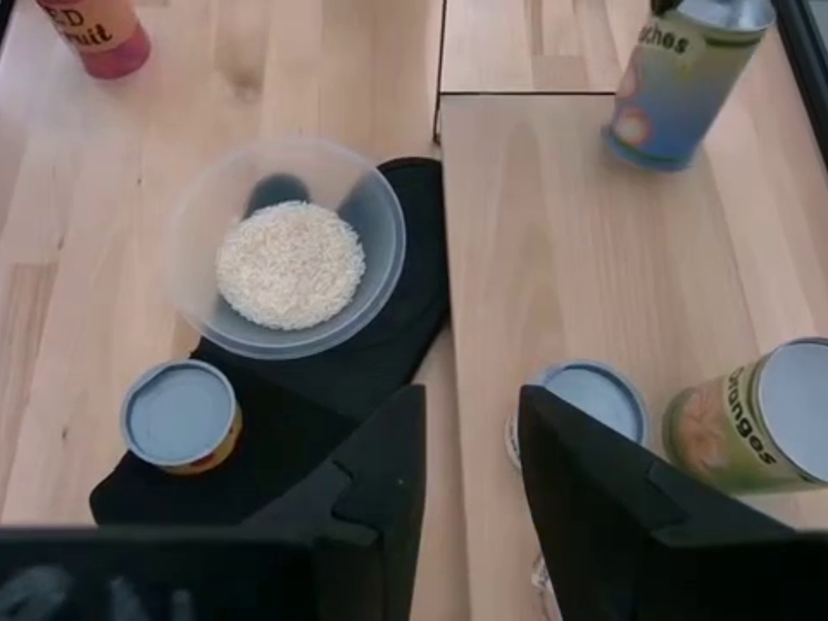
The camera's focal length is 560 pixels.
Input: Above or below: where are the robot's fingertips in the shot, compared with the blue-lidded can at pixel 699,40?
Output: Below
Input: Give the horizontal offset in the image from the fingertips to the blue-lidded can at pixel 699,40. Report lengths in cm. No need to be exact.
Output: Right by 15cm
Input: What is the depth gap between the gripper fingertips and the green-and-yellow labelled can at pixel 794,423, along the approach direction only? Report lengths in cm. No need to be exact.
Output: 12cm
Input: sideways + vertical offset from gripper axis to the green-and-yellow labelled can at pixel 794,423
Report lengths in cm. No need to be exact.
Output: Right by 16cm and down by 8cm
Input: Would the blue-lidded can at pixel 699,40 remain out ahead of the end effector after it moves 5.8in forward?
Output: Yes
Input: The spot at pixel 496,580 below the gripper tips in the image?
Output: Yes
